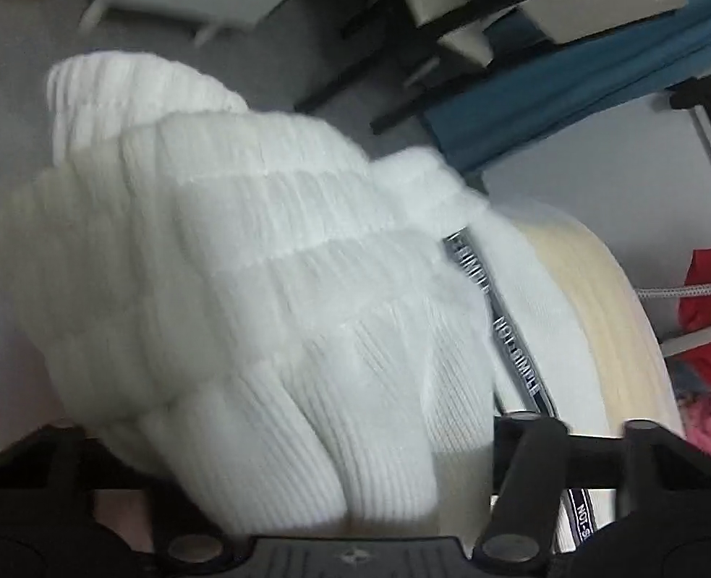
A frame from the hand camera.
Q: Along the optical axis, what's the offset from the spot at (686, 190) to the spot at (566, 188)?
A: 0.24 m.
Q: Tell me how far into the scene the spot at (429, 119) sits, measured from the camera.
A: 1.90 m.
Q: Where along the depth axis is the spot at (26, 116), counting from the camera?
A: 0.81 m.
Q: In this picture, how far from the camera is the spot at (539, 69)?
A: 1.65 m.
Q: What depth does the camera see the spot at (550, 362) at?
A: 0.26 m.
Q: Does the spot at (512, 72) fall at a range of less than 0.7 m from the camera?
A: No.
